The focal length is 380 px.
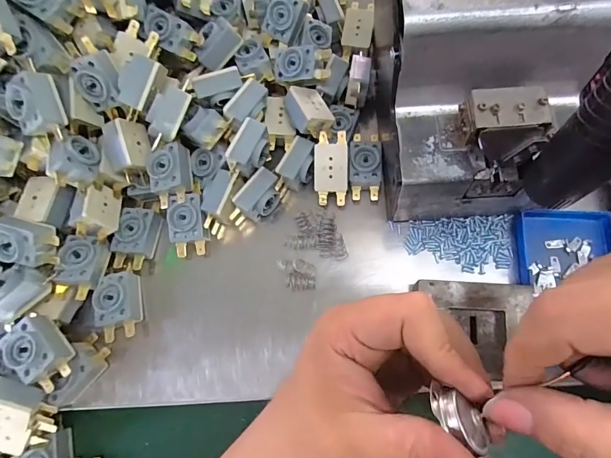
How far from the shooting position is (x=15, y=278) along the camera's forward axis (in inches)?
10.88

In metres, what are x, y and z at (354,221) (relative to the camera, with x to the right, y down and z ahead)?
(0.042, -0.006, 0.312)

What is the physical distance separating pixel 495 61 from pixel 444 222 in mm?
122

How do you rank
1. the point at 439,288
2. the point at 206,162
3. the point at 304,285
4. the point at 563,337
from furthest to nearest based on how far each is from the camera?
the point at 206,162, the point at 304,285, the point at 439,288, the point at 563,337

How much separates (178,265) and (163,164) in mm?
80

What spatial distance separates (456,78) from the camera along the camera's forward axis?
0.755 feet

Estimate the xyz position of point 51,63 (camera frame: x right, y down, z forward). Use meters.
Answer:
(-0.178, -0.117, 0.292)

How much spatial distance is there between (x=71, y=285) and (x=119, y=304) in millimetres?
34

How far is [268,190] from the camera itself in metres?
0.304

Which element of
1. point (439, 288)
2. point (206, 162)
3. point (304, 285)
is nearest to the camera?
point (439, 288)

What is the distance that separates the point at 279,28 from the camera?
12.87 inches

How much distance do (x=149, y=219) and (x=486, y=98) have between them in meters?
0.259

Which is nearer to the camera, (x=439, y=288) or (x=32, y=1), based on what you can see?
(x=439, y=288)

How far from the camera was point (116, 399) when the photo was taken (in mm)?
294

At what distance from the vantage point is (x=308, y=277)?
288 millimetres

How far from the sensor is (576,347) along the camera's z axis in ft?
0.356

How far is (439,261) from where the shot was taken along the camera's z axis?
0.290 metres

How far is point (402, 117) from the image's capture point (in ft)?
0.801

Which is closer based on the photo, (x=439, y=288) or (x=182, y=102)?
(x=439, y=288)

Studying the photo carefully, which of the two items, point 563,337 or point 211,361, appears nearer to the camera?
point 563,337

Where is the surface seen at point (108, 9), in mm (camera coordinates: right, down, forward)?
(-146, -165, 305)

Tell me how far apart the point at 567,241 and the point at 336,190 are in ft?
0.602

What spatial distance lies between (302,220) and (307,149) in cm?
5.9
